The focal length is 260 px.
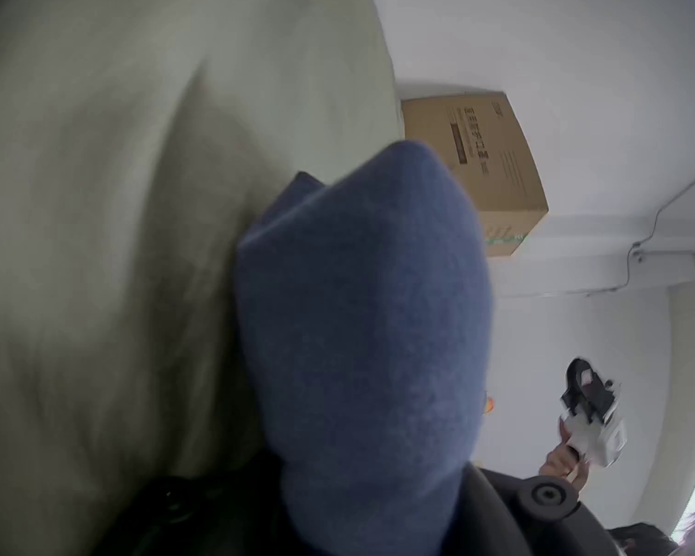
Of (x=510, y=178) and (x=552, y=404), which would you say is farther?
(x=552, y=404)

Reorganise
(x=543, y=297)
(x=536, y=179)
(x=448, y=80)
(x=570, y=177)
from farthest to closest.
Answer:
(x=543, y=297), (x=570, y=177), (x=448, y=80), (x=536, y=179)

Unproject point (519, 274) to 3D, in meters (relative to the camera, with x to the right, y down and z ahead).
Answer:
(2.049, -0.057, 2.697)

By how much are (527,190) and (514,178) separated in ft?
0.215

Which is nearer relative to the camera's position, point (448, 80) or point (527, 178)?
point (527, 178)

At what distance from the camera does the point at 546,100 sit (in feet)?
2.653

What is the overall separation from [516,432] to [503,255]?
2.334 meters

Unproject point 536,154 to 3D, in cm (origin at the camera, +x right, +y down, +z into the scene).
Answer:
(113.6, -75.4, 120.4)

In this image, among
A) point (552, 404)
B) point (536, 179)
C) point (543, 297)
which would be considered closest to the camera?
point (536, 179)

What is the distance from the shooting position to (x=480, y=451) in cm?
222.7

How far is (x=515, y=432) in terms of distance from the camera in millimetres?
2172

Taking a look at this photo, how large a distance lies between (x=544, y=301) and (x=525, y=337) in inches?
19.63

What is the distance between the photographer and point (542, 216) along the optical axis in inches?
30.09

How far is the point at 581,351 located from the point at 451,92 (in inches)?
121.41

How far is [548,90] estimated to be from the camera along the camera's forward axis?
745 mm

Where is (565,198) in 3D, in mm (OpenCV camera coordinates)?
(1788, -667, 1605)

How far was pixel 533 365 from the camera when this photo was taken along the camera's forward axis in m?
2.349

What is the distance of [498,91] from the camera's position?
85.0cm

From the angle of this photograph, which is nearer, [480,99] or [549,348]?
[480,99]

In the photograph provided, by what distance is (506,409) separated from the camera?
2299 millimetres

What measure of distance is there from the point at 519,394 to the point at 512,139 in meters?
2.676

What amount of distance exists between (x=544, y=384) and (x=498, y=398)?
572 mm

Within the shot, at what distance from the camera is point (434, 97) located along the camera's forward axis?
3.105ft
